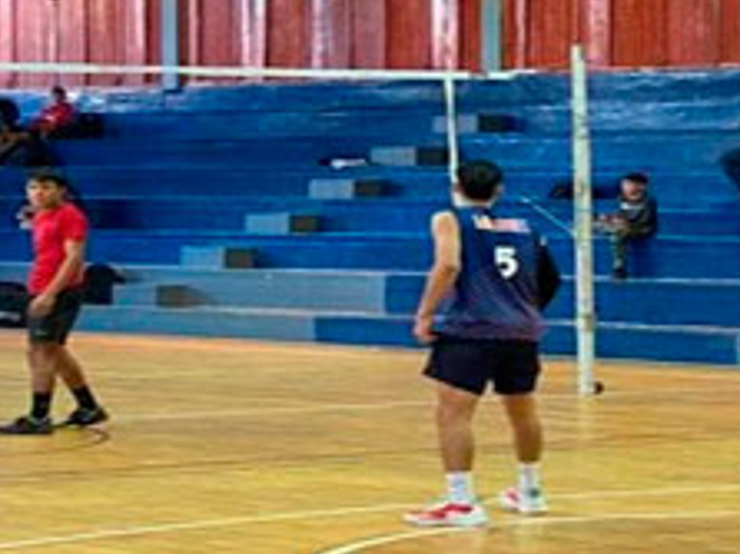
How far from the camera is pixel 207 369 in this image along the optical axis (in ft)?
84.5

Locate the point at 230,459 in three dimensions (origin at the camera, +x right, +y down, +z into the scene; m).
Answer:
(-0.81, 1.07, 16.72)

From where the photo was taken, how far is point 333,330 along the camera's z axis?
3074cm

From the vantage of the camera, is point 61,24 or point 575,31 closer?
point 575,31

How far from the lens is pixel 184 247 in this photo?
1366 inches

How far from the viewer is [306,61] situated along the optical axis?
41.3 m

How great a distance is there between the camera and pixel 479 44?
3891 centimetres

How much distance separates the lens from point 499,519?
44.1 feet

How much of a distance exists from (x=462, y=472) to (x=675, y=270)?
1654 centimetres

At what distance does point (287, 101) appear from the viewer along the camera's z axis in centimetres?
3890

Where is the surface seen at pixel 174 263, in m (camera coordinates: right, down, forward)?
(-2.37, -0.16, 34.72)

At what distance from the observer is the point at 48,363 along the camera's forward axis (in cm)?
1816

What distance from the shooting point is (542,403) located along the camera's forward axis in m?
21.3

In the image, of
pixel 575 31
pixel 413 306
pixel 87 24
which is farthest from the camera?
pixel 87 24

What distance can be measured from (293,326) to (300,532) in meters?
18.2

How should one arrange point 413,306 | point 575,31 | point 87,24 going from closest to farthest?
1. point 413,306
2. point 575,31
3. point 87,24

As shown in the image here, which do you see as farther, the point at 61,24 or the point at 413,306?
the point at 61,24

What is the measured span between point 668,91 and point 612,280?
238 inches

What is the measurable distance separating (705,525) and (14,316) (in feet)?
68.5

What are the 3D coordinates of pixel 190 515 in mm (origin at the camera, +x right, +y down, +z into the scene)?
(-857, 1144, 13674)

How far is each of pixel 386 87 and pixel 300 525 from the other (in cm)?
2456

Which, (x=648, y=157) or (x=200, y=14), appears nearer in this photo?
(x=648, y=157)

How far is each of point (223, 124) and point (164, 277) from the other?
5281mm
